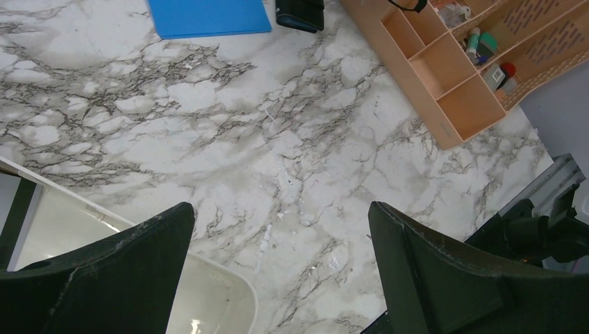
- jaw tip to the black card holder at (299, 13) distance: 40.5 cm.
